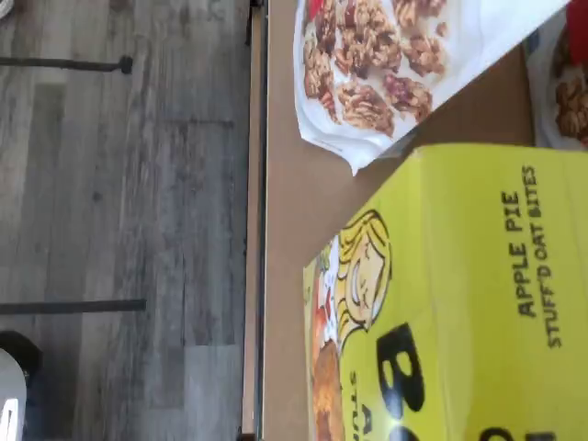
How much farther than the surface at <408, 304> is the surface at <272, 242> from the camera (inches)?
5.7 inches.
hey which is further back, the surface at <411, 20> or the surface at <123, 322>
The surface at <123, 322>.
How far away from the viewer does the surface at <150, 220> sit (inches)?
38.9 inches.
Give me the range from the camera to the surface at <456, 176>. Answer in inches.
5.0 inches.
